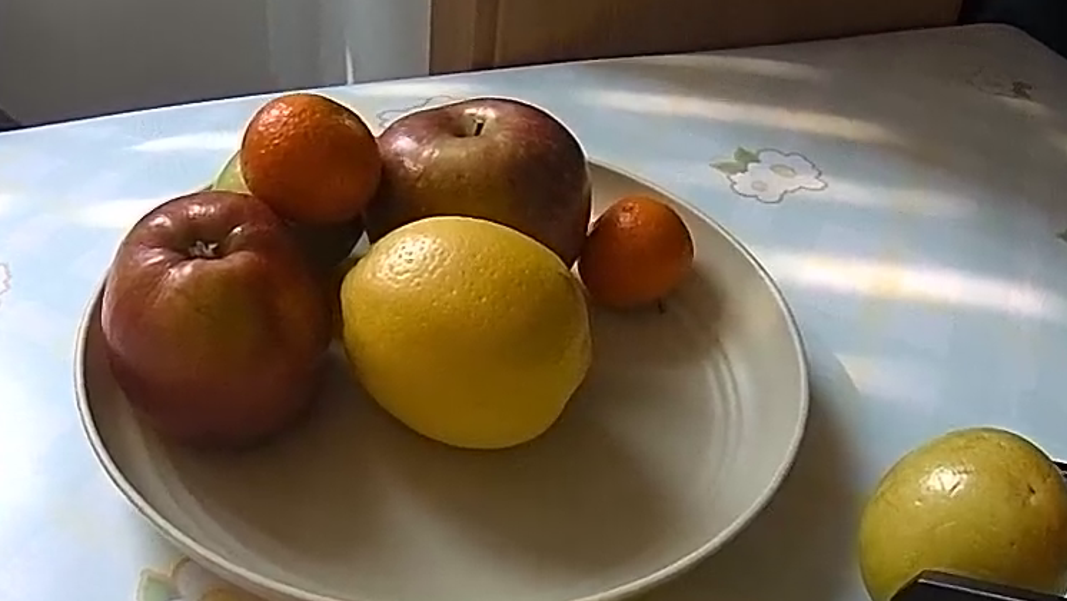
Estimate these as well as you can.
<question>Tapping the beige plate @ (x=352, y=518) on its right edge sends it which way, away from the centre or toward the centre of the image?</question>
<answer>away from the centre</answer>
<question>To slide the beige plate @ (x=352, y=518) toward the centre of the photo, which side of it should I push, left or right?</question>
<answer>left</answer>
